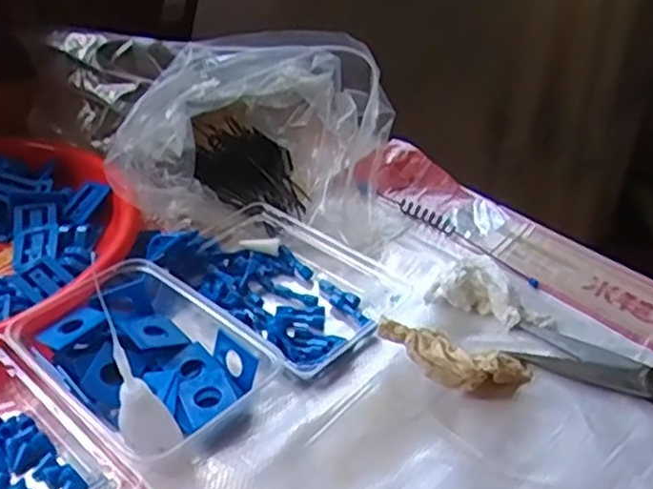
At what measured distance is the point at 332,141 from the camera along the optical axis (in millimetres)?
639

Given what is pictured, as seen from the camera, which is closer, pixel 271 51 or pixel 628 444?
pixel 628 444

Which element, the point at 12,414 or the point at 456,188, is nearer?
the point at 12,414

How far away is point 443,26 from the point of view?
4.992ft

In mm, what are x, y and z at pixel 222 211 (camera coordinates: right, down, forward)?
(-90, -29, 613)

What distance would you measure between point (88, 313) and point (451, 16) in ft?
3.961

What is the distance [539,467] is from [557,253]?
234mm

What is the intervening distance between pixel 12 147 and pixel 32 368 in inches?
12.04

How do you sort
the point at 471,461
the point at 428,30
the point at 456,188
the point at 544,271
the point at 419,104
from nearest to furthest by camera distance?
the point at 471,461 < the point at 544,271 < the point at 456,188 < the point at 428,30 < the point at 419,104

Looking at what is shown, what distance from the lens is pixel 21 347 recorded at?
1.499ft

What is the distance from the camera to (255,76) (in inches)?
24.50

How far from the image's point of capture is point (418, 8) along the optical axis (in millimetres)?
1520

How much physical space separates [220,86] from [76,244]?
0.596ft

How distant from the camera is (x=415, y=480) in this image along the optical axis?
0.416 m

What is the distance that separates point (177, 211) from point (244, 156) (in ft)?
0.378

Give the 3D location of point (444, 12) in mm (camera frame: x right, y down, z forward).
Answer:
(248, -487, 1491)

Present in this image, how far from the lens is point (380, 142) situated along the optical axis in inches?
26.02

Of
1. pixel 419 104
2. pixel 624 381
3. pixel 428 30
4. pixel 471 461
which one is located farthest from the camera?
pixel 419 104

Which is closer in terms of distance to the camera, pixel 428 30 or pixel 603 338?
pixel 603 338

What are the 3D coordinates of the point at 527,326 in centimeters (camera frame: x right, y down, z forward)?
(14.8, 6.0, 52.1)

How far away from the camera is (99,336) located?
1.589 ft

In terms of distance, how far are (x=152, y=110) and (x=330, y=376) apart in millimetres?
285

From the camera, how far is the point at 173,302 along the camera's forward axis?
54.0cm
